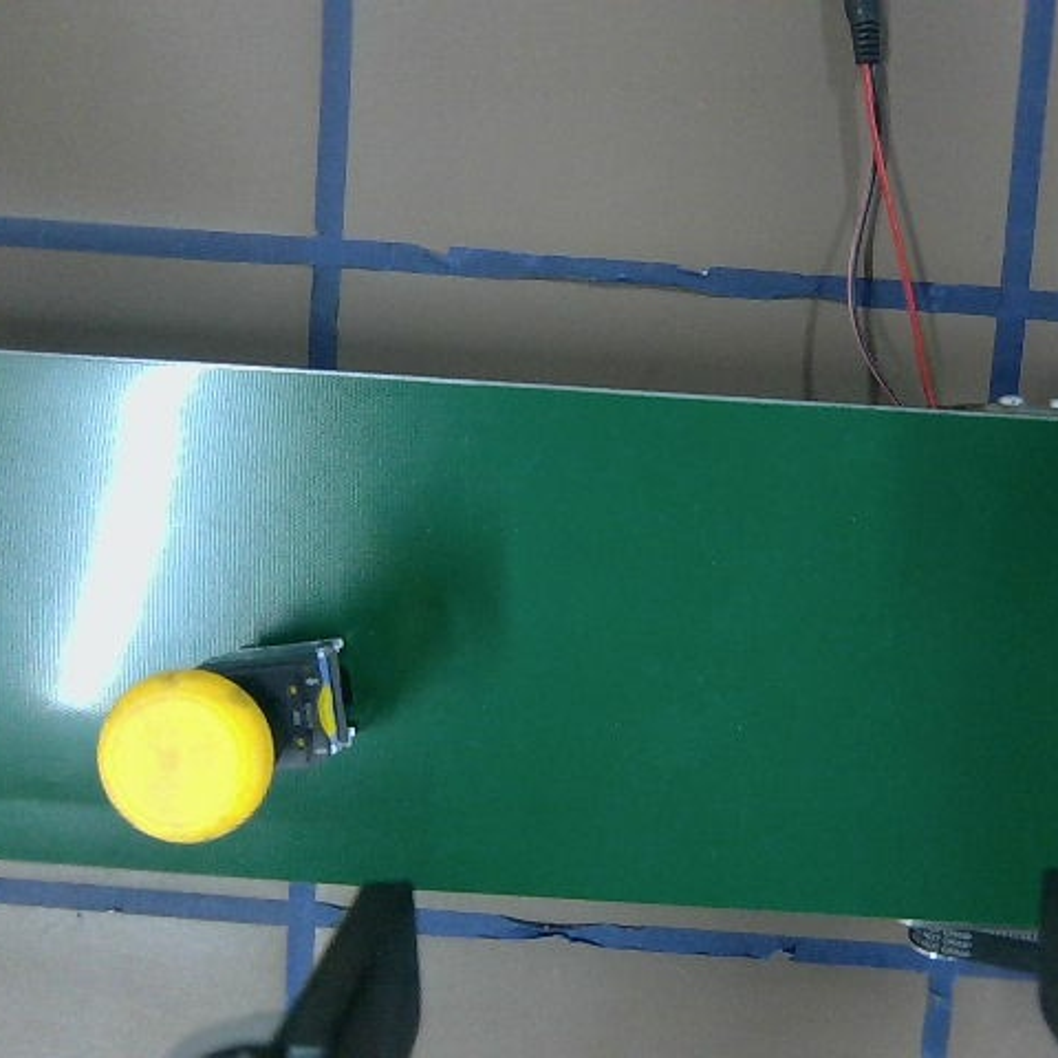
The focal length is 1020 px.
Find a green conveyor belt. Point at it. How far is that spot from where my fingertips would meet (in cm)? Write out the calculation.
Where the fingertips would meet: at (723, 905), depth ≈ 16.0 cm
Green conveyor belt: at (688, 651), depth ≈ 29.5 cm
Forward = object depth - fingertip depth = 29.5 - 16.0 = 13.5 cm
Right of the fingertips ≈ -0.1 cm
Down from the fingertips ≈ -2.3 cm
Total distance = sqrt(forward^2 + right^2 + down^2) = sqrt(13.5^2 + (-0.1)^2 + (-2.3)^2) = 13.7 cm
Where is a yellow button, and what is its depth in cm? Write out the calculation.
Location: (188, 743)
Opposite edges: (125, 694), (246, 816)
Apparent size = sqrt((246 - 125)^2 + (816 - 694)^2) = 172 px
True size ≈ 4.2 cm
Distance = focal length * true size / apparent size = 1020 * 4.2 / 172 = 24.9 cm
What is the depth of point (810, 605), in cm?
29.3
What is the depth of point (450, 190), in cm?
34.8
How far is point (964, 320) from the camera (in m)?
0.351
